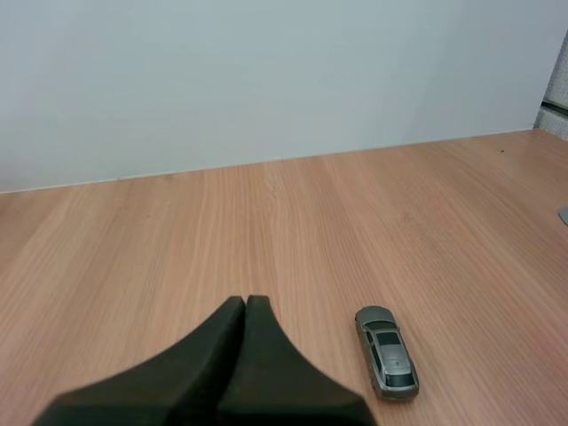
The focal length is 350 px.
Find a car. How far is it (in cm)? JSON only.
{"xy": [395, 382], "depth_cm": 20.4}
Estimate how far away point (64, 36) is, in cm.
37.0
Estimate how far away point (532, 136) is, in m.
0.49
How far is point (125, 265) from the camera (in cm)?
33.2
